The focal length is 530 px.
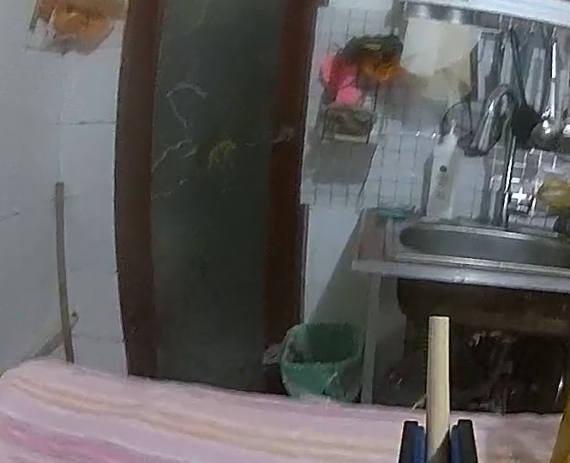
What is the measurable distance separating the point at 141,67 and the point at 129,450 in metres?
1.461

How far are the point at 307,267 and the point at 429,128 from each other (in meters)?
0.558

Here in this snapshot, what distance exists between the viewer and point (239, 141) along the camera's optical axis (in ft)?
5.353

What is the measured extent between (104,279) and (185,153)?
1.725 ft

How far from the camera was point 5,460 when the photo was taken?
0.372 m

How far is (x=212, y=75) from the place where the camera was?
160.9cm

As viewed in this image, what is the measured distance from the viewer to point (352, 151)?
1545mm

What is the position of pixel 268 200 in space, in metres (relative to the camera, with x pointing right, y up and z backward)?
(-0.052, 0.097, -1.645)

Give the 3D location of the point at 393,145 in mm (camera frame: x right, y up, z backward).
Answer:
(308, 254, -1514)

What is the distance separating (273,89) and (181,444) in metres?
1.306

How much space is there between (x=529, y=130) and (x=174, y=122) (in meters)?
1.066

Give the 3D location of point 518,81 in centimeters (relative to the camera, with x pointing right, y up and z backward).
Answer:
(62.8, 44.5, -135.4)

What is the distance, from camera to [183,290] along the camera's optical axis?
177.2 cm

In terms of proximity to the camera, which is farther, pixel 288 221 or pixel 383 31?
pixel 288 221

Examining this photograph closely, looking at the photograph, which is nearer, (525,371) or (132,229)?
(525,371)

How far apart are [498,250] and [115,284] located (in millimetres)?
1272

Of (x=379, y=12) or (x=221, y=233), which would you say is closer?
(x=379, y=12)

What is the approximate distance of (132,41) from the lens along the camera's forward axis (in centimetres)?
162.3

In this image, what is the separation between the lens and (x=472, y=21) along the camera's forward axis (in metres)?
1.344

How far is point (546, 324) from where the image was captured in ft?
3.456

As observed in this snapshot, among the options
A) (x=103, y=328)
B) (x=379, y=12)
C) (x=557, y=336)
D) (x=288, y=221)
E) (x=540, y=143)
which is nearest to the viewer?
(x=557, y=336)

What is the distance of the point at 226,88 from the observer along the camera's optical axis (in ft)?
5.276

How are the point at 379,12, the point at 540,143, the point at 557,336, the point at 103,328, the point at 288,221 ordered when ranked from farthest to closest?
the point at 103,328, the point at 288,221, the point at 379,12, the point at 540,143, the point at 557,336
